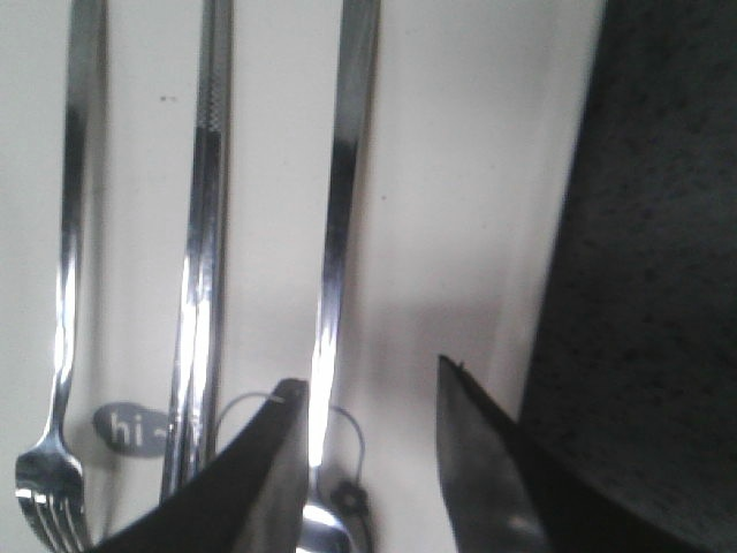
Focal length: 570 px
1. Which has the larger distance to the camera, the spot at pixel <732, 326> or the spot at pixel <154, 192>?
the spot at pixel <154, 192>
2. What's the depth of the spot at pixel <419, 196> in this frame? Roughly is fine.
6 inches
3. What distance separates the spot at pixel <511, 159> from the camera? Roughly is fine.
6 inches
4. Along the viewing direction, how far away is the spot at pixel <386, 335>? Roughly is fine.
6 inches
